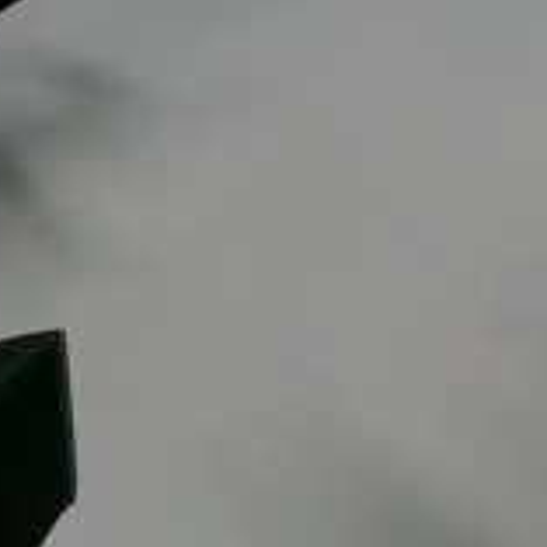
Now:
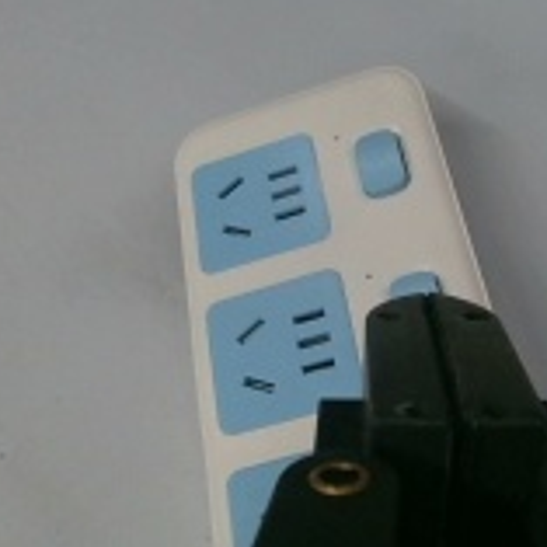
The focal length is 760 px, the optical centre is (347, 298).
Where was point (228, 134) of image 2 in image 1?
out of view
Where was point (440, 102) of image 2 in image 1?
out of view
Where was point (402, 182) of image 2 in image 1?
out of view
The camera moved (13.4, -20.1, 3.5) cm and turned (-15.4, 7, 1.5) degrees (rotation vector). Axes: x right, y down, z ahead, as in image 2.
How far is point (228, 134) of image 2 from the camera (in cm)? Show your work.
In image 1: out of view, so can't triangulate
Estimated depth ≈ 20.6 cm
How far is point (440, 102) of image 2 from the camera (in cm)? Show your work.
In image 1: out of view, so can't triangulate
Estimated depth ≈ 22.8 cm
